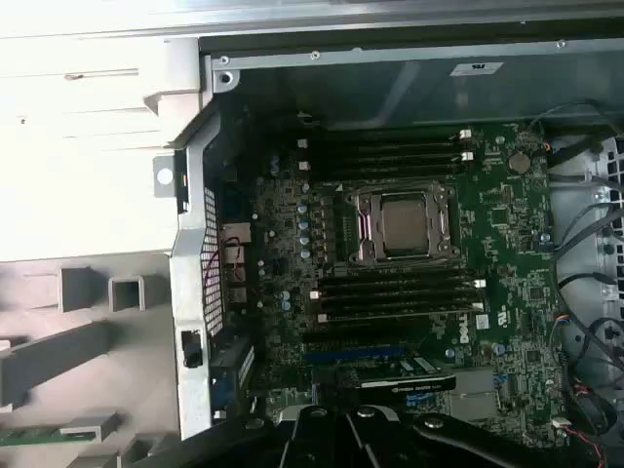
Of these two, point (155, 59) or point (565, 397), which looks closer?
point (155, 59)

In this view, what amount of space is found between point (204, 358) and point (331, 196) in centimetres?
20.1

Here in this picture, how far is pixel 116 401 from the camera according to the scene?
360 millimetres

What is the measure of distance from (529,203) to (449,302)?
4.82 inches

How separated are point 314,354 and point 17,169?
339 millimetres

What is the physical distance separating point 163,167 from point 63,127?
23.0 cm

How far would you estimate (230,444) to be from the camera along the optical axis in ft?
0.32

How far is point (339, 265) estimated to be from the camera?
0.36 meters

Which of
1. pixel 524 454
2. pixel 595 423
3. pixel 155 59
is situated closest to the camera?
pixel 524 454

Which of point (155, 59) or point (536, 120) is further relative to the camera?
point (536, 120)

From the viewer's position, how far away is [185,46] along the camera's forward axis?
0.21 meters

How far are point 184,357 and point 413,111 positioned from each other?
0.26 metres

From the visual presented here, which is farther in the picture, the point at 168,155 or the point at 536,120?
the point at 536,120

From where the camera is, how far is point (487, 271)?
36.1 centimetres

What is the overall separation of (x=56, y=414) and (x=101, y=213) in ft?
0.64

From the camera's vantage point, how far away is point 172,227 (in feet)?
1.23

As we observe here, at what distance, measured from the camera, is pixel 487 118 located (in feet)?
1.18

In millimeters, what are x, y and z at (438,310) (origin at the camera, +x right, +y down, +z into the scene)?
(118, 65, 356)

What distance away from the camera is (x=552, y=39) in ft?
0.71

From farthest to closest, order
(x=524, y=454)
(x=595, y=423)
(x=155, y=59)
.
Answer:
(x=595, y=423)
(x=155, y=59)
(x=524, y=454)

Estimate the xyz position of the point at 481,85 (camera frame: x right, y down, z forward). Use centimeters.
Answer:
(12.5, -11.3, 28.1)

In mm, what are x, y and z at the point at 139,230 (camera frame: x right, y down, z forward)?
(-165, -9, 373)

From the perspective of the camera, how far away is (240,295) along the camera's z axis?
33.9 centimetres
